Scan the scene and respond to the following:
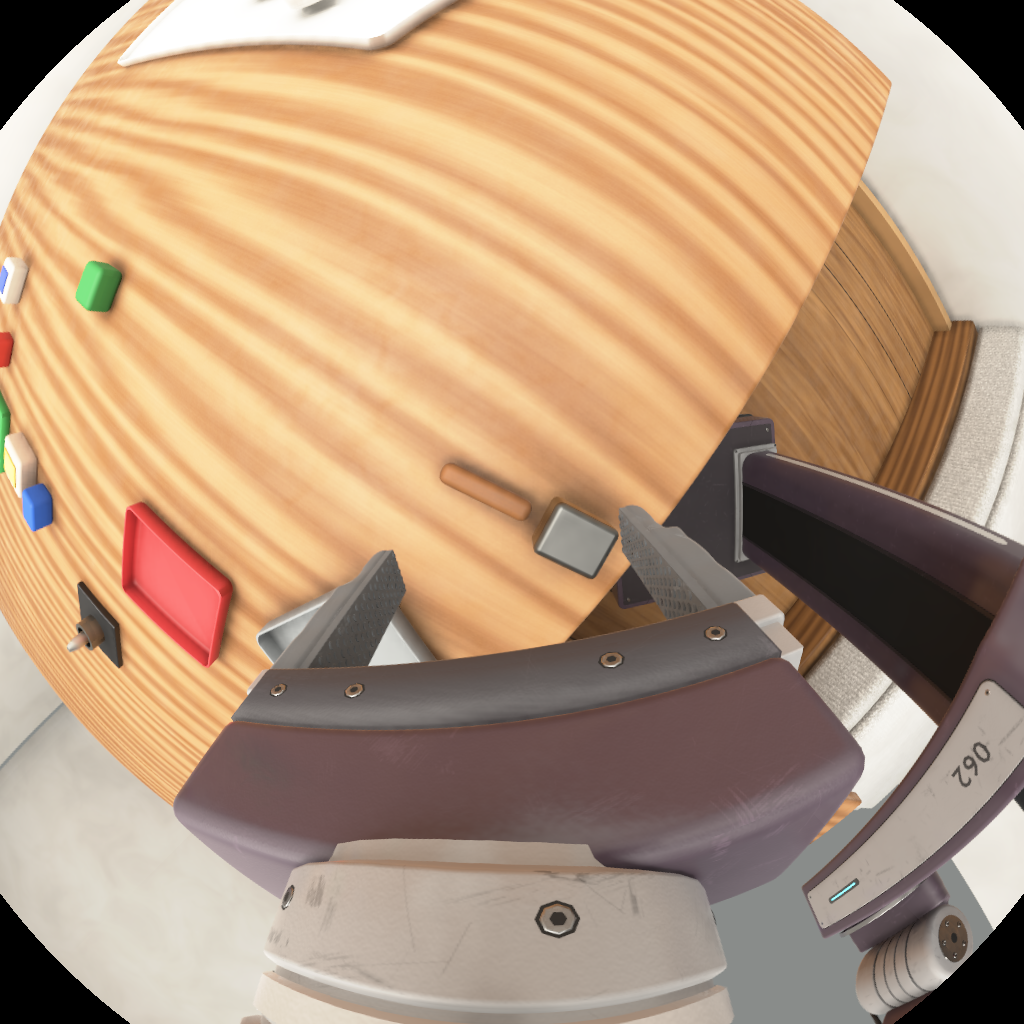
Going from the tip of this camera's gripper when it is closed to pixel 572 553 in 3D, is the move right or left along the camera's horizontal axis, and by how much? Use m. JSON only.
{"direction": "right", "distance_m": 0.043}

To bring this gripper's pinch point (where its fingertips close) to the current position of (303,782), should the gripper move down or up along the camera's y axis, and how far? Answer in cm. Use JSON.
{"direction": "down", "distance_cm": 2.3}

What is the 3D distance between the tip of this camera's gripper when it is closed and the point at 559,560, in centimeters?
8.1

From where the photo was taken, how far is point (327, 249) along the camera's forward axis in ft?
0.738

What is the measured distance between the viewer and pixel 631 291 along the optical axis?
0.238 metres

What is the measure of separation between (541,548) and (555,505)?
0.030 metres

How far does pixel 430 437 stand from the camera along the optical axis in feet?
0.885

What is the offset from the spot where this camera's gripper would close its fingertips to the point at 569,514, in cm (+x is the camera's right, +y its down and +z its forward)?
(4.0, -1.8, 6.6)

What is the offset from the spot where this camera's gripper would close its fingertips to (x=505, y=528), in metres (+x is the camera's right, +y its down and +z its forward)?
(-0.003, -0.007, 0.105)

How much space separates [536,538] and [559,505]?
29mm

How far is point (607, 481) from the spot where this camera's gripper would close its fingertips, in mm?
127

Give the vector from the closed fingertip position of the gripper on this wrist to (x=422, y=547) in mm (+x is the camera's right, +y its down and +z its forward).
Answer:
(-68, 8, 109)

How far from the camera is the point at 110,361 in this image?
0.772 feet

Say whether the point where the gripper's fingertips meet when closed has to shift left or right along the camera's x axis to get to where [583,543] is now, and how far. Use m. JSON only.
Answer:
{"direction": "right", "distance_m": 0.050}

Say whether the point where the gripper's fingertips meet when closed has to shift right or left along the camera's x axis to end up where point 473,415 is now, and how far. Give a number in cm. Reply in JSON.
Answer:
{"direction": "left", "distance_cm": 2.5}

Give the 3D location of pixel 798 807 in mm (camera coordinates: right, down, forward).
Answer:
(34, 36, 27)

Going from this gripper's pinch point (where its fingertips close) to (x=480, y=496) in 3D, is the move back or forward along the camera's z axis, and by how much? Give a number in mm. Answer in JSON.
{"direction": "forward", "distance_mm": 80}

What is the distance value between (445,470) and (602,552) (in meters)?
0.121

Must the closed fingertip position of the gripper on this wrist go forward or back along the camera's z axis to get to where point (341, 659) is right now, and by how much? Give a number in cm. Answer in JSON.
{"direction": "back", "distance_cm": 7.0}

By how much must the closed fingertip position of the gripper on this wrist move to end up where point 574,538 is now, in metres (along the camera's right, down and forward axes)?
(0.044, -0.002, 0.069)
